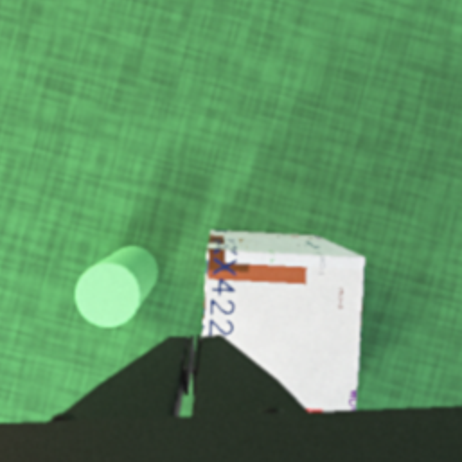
| fingertip proximity winner the cylinder at (115,286) vs the box at (290,310) | The box. |
| fingertips → the spot at pixel (342,297) | 10 cm. |
